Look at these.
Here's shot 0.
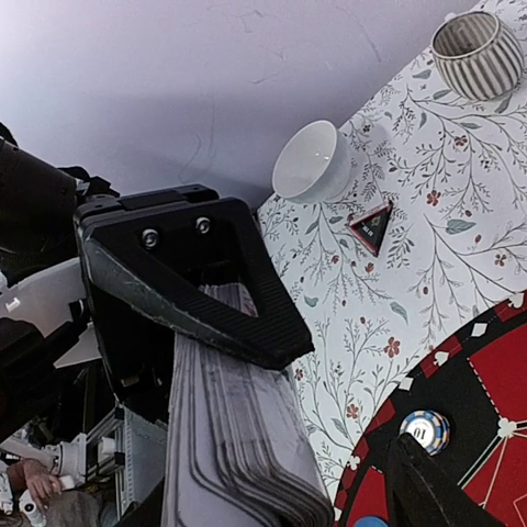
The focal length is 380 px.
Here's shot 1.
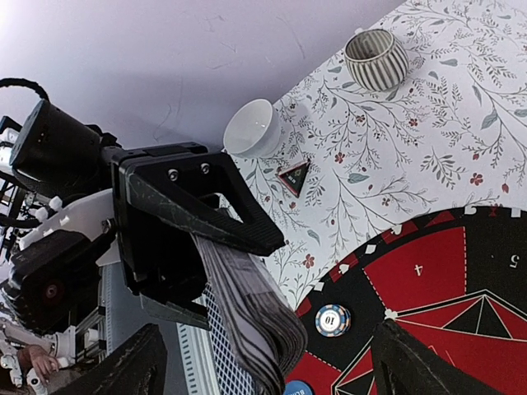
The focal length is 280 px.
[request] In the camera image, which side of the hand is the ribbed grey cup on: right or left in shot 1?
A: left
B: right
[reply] B
